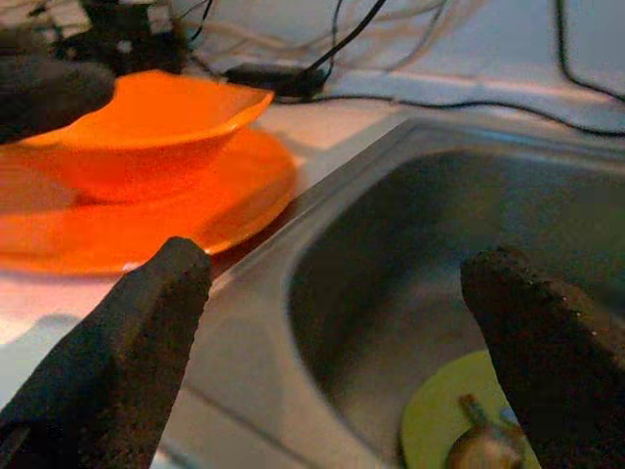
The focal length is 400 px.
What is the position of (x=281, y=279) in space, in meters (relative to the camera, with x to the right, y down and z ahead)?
(-0.015, 0.027, 0.208)

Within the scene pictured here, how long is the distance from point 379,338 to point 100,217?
10.63 inches

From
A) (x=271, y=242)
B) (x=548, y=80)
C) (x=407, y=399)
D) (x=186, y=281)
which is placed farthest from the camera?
(x=548, y=80)

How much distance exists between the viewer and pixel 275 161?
0.315 metres

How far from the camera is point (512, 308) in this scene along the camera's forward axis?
82 mm

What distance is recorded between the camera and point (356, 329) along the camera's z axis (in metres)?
0.363

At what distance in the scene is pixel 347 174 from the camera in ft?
1.088

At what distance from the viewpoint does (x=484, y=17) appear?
0.418 metres

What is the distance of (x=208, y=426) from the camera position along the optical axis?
5.28 inches

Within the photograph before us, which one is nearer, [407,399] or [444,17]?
[407,399]

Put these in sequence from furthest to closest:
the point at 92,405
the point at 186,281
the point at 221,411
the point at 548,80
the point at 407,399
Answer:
the point at 548,80, the point at 407,399, the point at 221,411, the point at 186,281, the point at 92,405

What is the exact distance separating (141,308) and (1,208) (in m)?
0.249

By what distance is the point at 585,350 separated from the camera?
0.210ft

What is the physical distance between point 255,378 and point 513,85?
1.447 feet

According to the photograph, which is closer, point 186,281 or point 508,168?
point 186,281

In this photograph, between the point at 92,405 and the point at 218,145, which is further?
the point at 218,145

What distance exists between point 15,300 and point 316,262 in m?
0.159

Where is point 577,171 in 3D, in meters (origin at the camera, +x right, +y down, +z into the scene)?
(0.250, -0.054, 0.362)

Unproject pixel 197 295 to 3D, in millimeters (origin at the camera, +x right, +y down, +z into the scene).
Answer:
(-26, 15, 90)

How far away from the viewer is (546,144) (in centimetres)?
39.2

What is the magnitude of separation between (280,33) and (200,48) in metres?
0.167

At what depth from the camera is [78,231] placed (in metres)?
0.232

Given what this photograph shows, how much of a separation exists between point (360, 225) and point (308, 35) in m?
0.341
